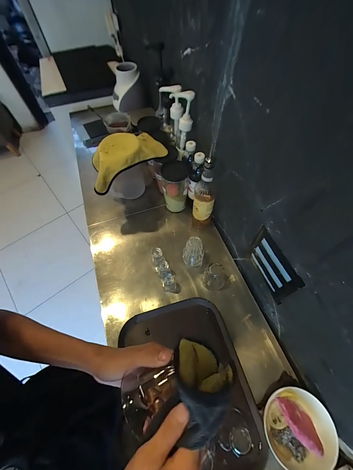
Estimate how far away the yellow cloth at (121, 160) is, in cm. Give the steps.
Edge pixels: (94, 190), (164, 146)
True span ≈ 29.0 cm
Span in the image = √((164 − 94)² + (190 − 146)²) = 83 px
Focal length ≈ 210 px
Distance = focal length × true span ÷ span in the image = 210 × 29.0 ÷ 83 = 73.4 cm
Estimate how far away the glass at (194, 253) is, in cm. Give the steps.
Edge pixels: (193, 236), (193, 267)
True span ≈ 10.3 cm
Span in the image = 267 − 236 = 31 px
Distance = focal length × true span ÷ span in the image = 210 × 10.3 ÷ 31 = 69.8 cm
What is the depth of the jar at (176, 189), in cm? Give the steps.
Edge pixels: (174, 160), (174, 213)
True span ≈ 19.3 cm
Span in the image = 213 − 160 = 53 px
Distance = focal length × true span ÷ span in the image = 210 × 19.3 ÷ 53 = 76.5 cm
